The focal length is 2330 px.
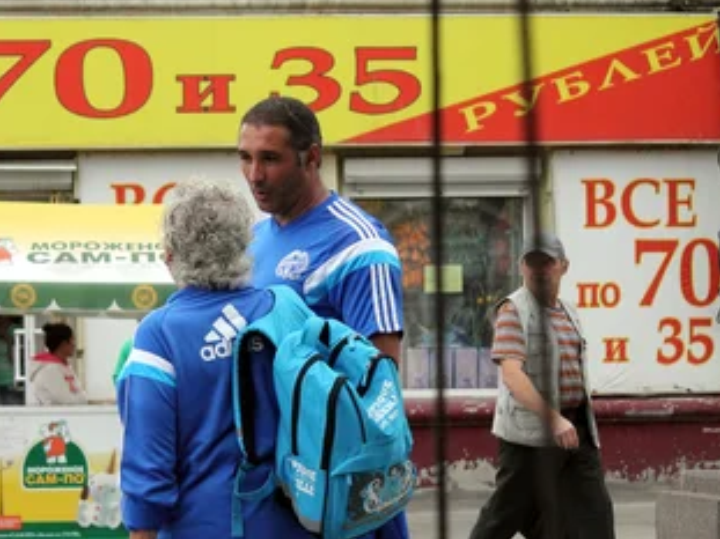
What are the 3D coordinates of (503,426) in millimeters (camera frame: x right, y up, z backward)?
(685, -752, -11153)

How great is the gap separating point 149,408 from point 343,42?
1535 cm

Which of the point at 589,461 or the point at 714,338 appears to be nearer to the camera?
the point at 589,461

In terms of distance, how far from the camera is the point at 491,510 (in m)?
11.2

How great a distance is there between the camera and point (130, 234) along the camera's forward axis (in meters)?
16.3

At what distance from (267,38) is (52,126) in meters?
2.03

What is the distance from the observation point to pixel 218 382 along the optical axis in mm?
5307

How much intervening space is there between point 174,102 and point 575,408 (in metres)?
9.71

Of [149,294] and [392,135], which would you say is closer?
[149,294]

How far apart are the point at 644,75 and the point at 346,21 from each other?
2711mm

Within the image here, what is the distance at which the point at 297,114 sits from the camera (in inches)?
235

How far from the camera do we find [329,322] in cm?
547

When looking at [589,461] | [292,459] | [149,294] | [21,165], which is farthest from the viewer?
[21,165]

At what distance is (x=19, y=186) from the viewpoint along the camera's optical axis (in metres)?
20.0

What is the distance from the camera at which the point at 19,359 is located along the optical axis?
797 inches

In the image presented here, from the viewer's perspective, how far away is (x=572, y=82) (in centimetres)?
2075

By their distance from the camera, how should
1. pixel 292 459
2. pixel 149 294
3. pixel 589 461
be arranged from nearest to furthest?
pixel 292 459, pixel 589 461, pixel 149 294

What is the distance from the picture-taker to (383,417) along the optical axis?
5.36m

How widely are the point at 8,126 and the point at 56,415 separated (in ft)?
15.5

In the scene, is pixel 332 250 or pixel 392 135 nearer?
pixel 332 250

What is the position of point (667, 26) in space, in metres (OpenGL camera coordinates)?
(2.73, 2.15, -20.84)

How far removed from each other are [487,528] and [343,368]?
5884 millimetres

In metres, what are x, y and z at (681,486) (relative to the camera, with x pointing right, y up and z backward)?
(1.70, -1.15, -12.36)
